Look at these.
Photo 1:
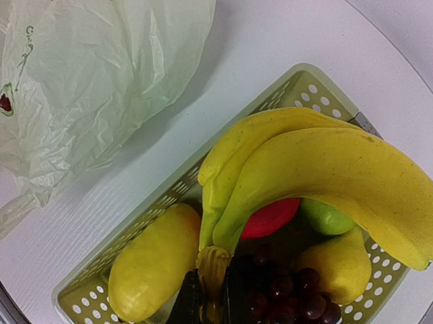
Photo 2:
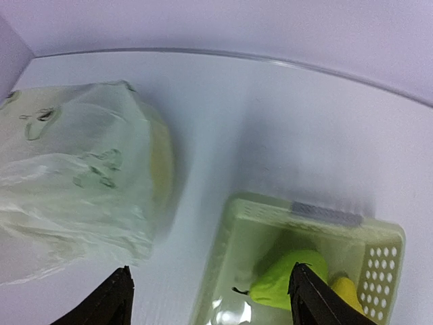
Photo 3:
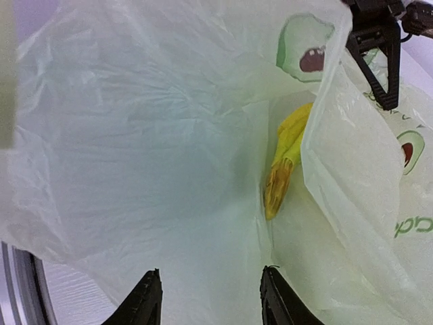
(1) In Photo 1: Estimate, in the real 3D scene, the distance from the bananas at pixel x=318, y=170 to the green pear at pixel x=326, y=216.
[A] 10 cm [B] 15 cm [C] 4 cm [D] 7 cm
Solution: A
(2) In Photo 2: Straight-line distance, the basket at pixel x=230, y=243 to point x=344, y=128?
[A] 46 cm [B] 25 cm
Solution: B
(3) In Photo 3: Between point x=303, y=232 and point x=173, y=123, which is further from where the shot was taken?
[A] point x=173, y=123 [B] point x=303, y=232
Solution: A
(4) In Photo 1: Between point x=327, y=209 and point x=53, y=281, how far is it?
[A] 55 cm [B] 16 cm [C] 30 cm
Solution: C
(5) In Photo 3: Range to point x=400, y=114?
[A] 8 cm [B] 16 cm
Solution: B
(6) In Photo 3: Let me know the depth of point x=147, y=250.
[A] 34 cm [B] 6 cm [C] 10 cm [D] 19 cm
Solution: D
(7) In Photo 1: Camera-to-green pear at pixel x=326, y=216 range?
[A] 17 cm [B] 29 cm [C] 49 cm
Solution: A
